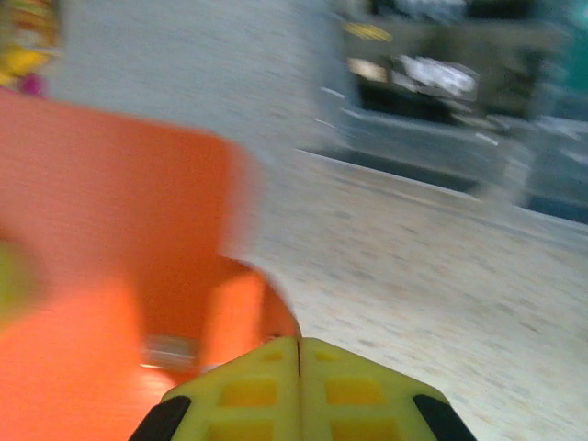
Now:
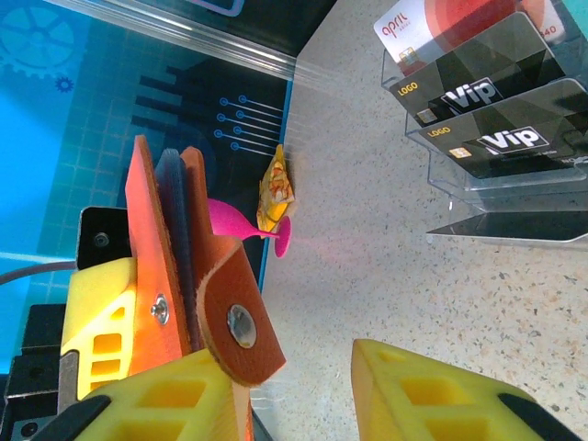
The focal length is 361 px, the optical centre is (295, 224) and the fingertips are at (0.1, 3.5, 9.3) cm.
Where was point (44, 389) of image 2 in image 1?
out of view
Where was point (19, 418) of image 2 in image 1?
out of view
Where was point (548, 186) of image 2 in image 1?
[419, 135]
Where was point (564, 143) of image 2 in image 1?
[483, 99]
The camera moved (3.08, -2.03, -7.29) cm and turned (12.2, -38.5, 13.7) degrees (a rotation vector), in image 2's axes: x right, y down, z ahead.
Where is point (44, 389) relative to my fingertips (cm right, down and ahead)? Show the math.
Same point in image 1: out of view, so can't triangulate
Estimated depth ~ 16.1 cm
Right of the camera ~ -11.3 cm
Down from the camera ~ 7.5 cm
Offset = (right, down, depth) - fingertips = (-11.3, 7.5, 16.1) - (0.1, 3.5, 9.3) = (-11.4, 4.0, 6.8) cm
Between the fingers? no
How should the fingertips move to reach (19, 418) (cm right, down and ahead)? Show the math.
Same point in image 1: out of view, so can't triangulate
Estimated depth ~ 15.8 cm
Right of the camera ~ -12.2 cm
Down from the camera ~ 8.6 cm
Offset = (right, down, depth) - fingertips = (-12.2, 8.6, 15.8) - (0.1, 3.5, 9.3) = (-12.3, 5.1, 6.5) cm
Between the fingers? no
